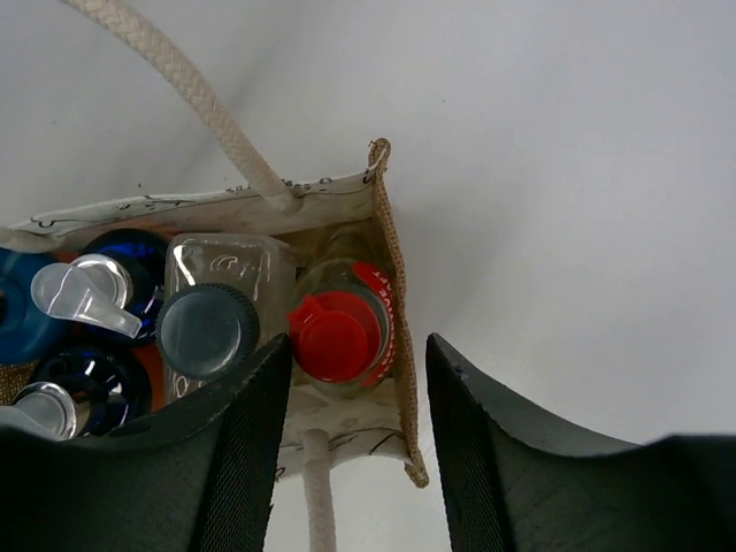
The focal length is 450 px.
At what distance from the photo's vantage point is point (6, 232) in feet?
0.599

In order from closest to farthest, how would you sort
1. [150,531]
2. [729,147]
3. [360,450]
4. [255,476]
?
1. [150,531]
2. [255,476]
3. [360,450]
4. [729,147]

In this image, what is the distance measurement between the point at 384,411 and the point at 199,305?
0.337ft

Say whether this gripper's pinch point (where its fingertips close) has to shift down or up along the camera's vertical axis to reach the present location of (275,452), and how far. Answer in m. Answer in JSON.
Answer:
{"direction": "down", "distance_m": 0.026}

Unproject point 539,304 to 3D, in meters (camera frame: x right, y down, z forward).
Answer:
(0.130, 0.018, 0.339)

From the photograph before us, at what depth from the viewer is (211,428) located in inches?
2.95

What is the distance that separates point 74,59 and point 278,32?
158mm

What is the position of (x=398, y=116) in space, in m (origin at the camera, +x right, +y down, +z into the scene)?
(0.023, -0.123, 0.339)

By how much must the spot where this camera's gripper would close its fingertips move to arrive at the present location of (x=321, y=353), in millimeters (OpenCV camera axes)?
(-10, 2, -14)

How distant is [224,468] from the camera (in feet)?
0.252

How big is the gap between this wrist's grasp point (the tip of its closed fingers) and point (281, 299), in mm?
49

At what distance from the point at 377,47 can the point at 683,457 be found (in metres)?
0.360

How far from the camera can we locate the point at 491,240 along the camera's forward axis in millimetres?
339

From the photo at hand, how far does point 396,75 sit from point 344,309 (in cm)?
26.0

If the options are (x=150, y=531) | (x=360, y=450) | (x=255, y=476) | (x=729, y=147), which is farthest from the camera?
(x=729, y=147)

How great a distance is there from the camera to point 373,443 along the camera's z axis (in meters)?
0.191

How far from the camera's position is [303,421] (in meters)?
0.226

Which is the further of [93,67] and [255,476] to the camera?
[93,67]

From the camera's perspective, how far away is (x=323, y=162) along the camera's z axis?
34.0 centimetres

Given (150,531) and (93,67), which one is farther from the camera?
(93,67)

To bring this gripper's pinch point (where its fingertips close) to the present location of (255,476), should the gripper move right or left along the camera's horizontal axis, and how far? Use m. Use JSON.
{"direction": "left", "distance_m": 0.021}

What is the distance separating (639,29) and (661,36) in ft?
0.057

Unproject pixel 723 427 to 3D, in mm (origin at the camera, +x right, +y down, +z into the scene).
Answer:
(271, 112, 339)

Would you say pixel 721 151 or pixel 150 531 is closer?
pixel 150 531

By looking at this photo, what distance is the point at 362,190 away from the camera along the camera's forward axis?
19.5cm

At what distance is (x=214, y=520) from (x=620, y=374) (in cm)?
34.6

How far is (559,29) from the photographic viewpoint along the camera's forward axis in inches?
13.30
